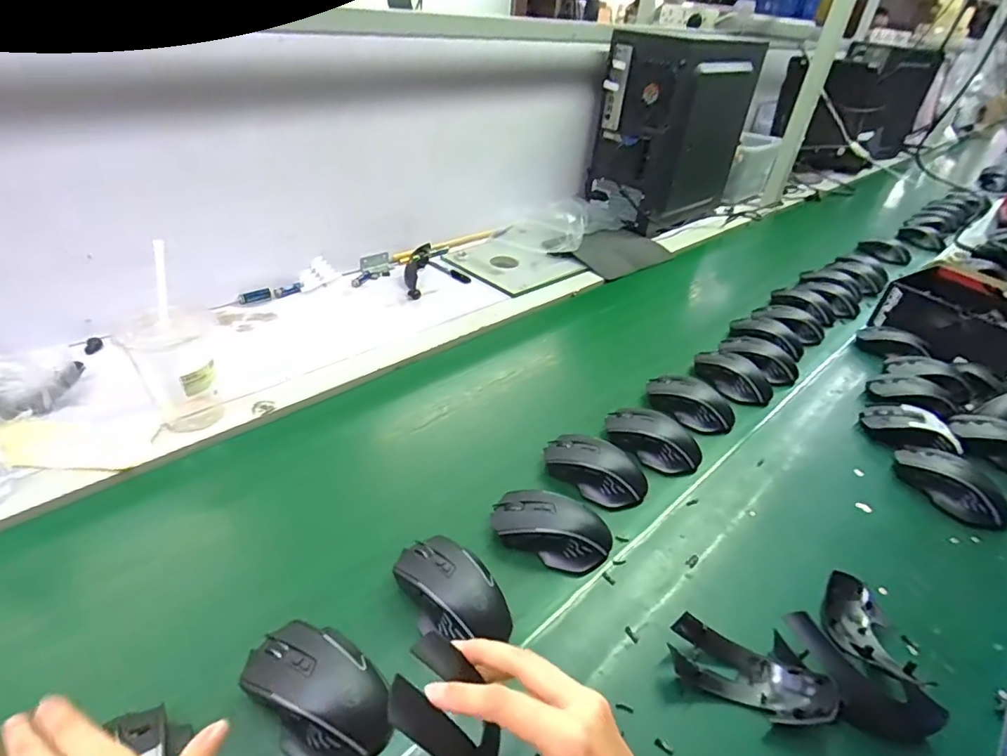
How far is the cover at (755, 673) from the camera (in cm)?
42.9
